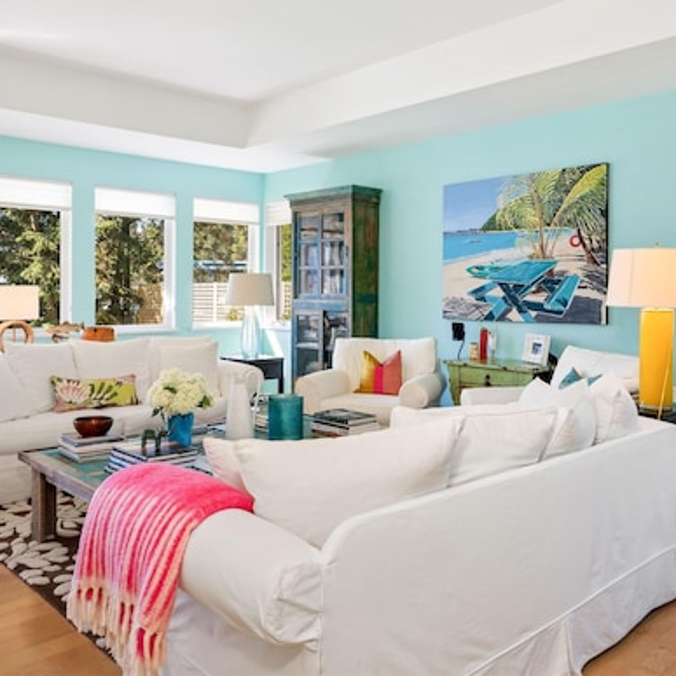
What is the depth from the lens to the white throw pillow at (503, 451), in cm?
209.0
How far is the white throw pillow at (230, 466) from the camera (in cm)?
187.1
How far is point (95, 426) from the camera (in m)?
3.492
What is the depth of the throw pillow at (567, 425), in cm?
232.2
